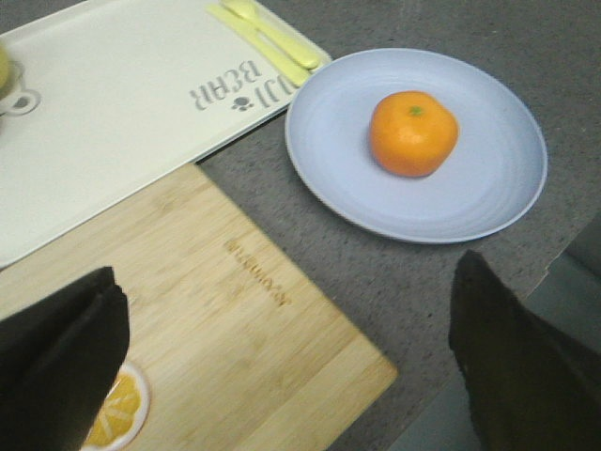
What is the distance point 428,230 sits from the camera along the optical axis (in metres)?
0.37

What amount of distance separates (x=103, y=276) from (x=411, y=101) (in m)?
0.32

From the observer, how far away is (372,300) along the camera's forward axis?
34.0 centimetres

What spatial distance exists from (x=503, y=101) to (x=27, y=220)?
0.42 m

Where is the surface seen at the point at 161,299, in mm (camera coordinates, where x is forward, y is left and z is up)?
(330, 100, -67)

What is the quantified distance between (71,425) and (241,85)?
1.368 feet

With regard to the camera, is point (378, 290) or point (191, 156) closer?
point (378, 290)

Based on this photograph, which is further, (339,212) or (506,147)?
(506,147)

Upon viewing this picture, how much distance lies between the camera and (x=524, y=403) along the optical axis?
7.6 centimetres

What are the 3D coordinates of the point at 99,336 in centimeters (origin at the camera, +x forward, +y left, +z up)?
(8.7, 3.8, -2.5)

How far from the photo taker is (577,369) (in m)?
0.07

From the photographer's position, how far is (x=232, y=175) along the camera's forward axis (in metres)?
0.40

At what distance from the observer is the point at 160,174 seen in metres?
0.40

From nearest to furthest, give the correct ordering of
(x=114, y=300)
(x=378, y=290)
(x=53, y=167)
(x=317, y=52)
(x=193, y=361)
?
(x=114, y=300) < (x=193, y=361) < (x=378, y=290) < (x=53, y=167) < (x=317, y=52)

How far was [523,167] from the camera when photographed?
0.39 metres

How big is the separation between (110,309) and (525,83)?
1.596 ft

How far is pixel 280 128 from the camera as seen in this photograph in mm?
436

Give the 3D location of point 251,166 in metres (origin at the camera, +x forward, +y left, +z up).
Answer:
(0.410, 0.045, 0.034)

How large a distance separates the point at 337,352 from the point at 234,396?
7.3 centimetres

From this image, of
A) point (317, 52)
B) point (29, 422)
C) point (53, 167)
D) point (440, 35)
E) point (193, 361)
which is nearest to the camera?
point (29, 422)

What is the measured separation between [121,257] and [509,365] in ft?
1.04

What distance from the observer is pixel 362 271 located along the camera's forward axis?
0.35 meters

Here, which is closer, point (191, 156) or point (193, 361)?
point (193, 361)
